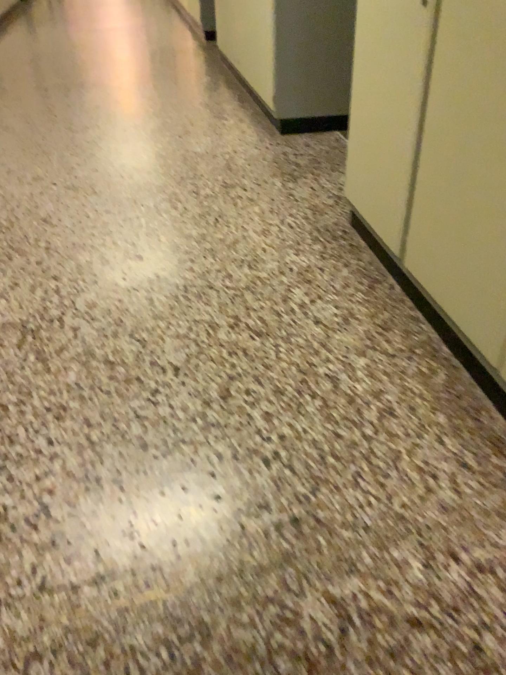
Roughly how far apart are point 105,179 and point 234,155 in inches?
31.2

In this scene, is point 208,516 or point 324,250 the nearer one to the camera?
point 208,516

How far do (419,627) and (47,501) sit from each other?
94cm

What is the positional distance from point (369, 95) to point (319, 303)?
788mm

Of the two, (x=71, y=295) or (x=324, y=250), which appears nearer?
(x=71, y=295)

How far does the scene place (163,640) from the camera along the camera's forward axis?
45.6 inches

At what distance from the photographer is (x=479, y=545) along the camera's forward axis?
4.24ft

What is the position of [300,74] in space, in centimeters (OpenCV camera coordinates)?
(30, -159, 347)

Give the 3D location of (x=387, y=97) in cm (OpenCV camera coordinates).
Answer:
(46, -79, 192)

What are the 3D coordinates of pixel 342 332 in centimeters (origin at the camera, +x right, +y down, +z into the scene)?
(32, 1, 197)

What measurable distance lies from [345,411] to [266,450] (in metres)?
0.28

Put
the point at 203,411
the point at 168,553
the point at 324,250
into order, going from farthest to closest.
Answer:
1. the point at 324,250
2. the point at 203,411
3. the point at 168,553

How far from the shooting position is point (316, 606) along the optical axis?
1.20 metres

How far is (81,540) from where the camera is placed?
1352 millimetres

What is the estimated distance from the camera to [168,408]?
170 cm

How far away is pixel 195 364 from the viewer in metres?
1.86

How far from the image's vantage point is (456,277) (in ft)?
5.46

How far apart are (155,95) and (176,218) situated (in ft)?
8.47

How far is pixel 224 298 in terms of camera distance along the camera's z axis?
7.15ft

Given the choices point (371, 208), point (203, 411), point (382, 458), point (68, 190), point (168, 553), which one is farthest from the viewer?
point (68, 190)

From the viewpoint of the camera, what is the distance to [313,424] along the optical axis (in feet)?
5.32

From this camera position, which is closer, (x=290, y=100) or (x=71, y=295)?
(x=71, y=295)

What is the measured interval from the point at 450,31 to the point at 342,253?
1.04 meters
